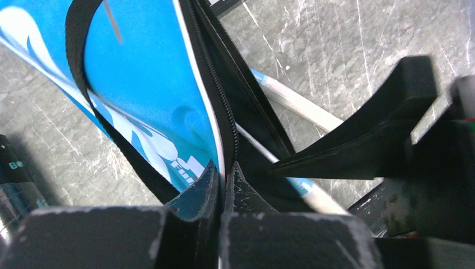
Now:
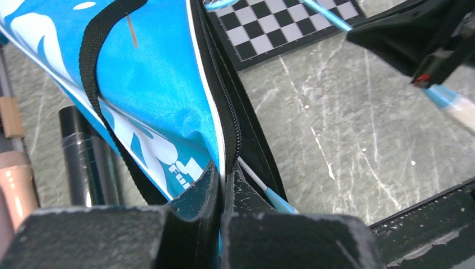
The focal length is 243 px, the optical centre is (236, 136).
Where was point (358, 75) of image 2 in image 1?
[346, 11]
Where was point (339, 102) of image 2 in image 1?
[326, 54]
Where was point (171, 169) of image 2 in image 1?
moved
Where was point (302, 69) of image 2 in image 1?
[275, 15]
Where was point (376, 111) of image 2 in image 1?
[370, 56]
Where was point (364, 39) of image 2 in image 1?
out of view
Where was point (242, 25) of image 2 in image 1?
out of view
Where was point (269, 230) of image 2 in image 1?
on the gripper
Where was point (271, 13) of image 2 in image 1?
out of view
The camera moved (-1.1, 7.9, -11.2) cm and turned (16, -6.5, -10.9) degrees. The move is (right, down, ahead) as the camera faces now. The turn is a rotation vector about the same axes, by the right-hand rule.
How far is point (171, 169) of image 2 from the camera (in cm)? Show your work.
Same point in image 1: it moved, so can't triangulate
Depth by eye ≈ 16.9 cm
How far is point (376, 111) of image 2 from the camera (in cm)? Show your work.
Same point in image 1: (370, 56)
Lens distortion: small
Without the rotation = (370, 56) rotated by (-16, 6.5, 10.9) degrees = (409, 153)
Parallax in y = 153 − 111 = 42 px
Pixels from centre = 153 − 136 = 17 px
Depth = (focal length × move down − pixels from centre × move ahead) / parallax = (243 × 7.9 − 17 × (-11.2)) / 42 = (1919.7 − (-190.4)) / 42 = 2110.1 / 42 = 50.2 cm
